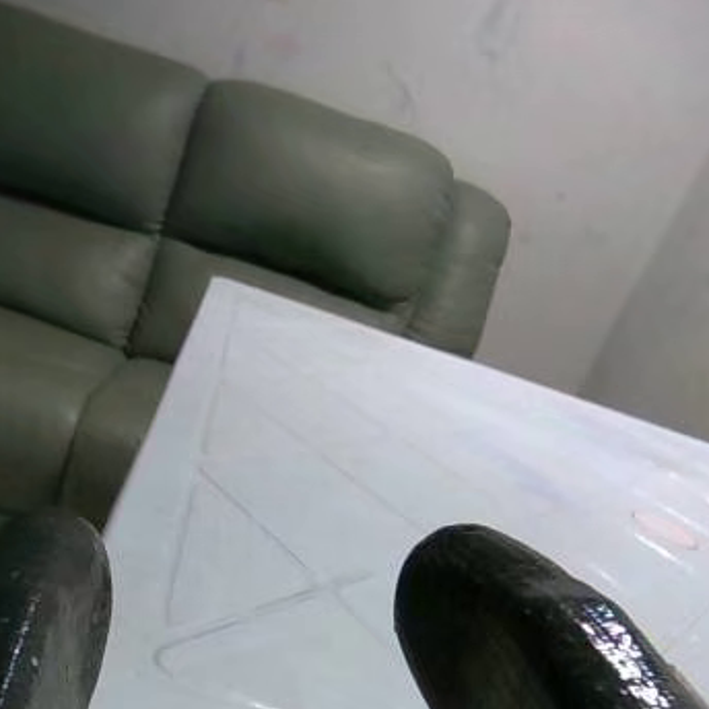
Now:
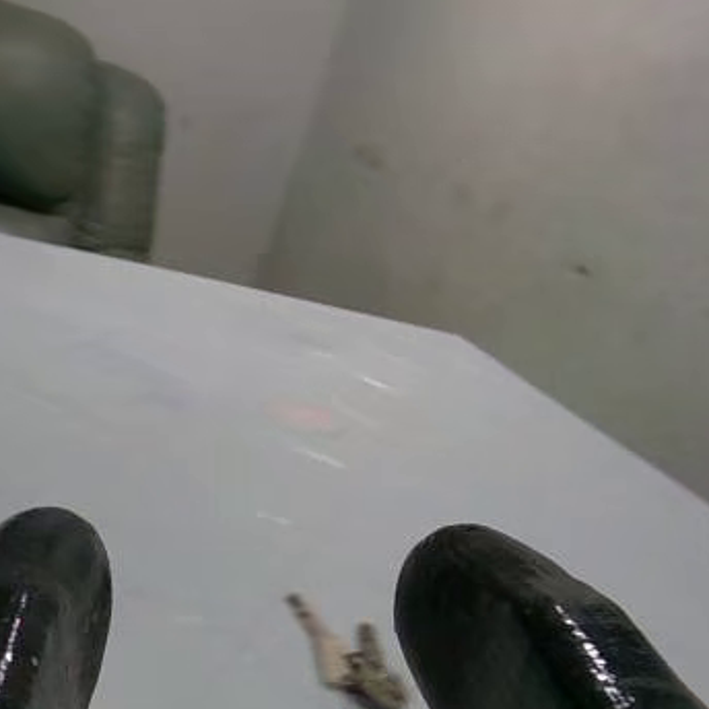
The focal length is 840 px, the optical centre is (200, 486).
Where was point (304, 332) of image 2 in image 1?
[652, 452]
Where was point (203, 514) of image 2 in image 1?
hidden
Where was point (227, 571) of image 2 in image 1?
hidden
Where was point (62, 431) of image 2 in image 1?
[460, 500]
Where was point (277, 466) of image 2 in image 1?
[643, 564]
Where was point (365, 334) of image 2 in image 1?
out of view
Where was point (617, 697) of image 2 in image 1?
on the gripper
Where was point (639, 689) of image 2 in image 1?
on the gripper
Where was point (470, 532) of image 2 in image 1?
on the gripper
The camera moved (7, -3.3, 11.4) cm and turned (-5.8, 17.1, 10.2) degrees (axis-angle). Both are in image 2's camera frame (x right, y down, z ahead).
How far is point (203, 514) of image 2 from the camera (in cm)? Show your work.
In image 1: hidden, so can't triangulate
Depth: about 40.6 cm
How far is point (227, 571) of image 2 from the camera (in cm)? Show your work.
In image 1: hidden, so can't triangulate
Depth: about 36.1 cm
